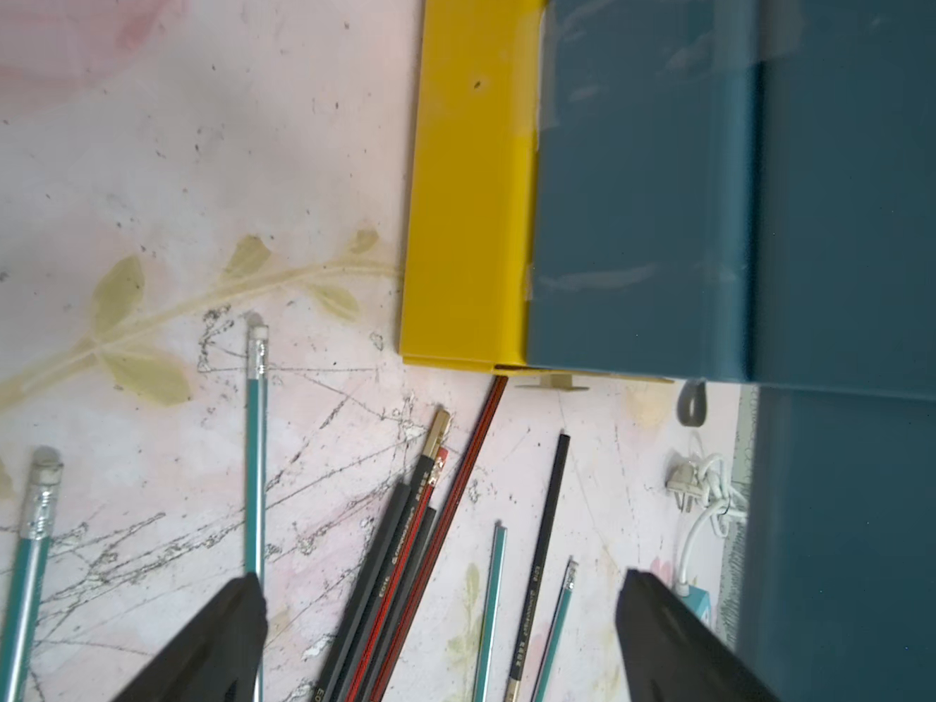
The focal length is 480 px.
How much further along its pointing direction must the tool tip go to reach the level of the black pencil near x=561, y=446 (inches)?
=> Still 8.5 in.
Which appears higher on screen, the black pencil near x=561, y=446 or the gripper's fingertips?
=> In the image, the black pencil near x=561, y=446 appears higher than the gripper's fingertips.
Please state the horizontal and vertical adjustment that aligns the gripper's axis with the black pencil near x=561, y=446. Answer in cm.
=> Shift 8.9 cm right and 13.9 cm down.
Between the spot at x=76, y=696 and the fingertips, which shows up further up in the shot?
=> In the shot, the fingertips appear further up.
